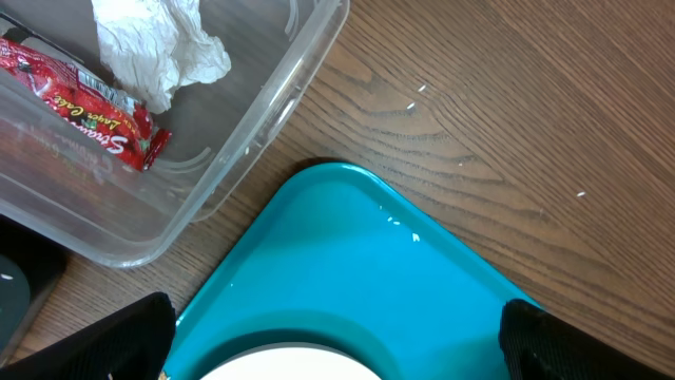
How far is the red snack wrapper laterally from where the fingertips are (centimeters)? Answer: 13.5 left
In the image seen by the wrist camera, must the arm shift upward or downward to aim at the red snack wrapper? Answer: up
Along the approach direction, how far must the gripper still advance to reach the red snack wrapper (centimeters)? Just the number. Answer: 12.1
